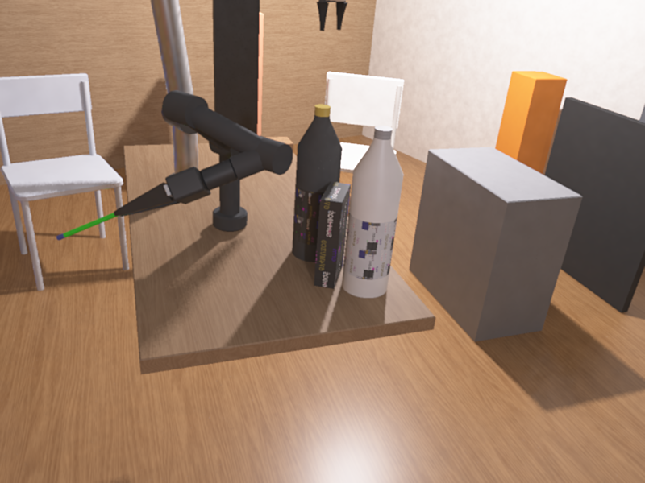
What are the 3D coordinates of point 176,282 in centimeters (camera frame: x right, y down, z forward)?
(-27.1, 7.7, 104.6)

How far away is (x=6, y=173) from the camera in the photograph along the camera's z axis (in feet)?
8.164

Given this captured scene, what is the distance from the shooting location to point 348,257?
103.1cm

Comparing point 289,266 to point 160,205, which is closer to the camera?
point 160,205

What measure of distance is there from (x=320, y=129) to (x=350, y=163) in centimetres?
191.3

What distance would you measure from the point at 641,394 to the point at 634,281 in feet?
2.083

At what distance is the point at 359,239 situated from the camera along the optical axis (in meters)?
0.996

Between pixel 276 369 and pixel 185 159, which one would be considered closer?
pixel 185 159

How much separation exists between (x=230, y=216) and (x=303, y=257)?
204 mm

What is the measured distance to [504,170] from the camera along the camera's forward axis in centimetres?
241.4

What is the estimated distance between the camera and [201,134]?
3.645 feet

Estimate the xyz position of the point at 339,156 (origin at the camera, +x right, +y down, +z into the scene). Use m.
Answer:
(0.032, -0.162, 1.070)

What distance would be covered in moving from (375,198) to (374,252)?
10.4cm

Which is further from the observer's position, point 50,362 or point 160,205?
point 50,362

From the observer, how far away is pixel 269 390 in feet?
6.693

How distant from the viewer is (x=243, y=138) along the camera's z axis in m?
1.028

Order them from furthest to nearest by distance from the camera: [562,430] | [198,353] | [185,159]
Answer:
[562,430], [185,159], [198,353]

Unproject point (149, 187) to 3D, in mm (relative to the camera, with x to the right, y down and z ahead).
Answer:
(-445, -140, 1443)

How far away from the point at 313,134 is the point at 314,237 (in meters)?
0.209

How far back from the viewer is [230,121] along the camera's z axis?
1.044 meters

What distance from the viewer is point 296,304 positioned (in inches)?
39.72

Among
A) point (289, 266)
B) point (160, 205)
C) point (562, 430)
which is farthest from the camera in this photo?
point (562, 430)

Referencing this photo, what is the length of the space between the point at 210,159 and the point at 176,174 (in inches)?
27.81
